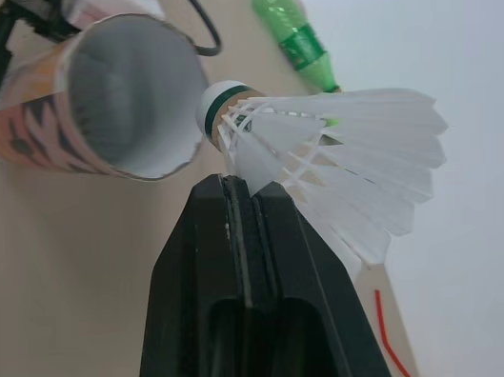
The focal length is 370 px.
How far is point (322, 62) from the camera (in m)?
0.626
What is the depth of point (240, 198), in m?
0.075
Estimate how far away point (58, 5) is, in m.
0.207
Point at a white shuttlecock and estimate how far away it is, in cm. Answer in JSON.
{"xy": [352, 155], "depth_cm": 11.1}
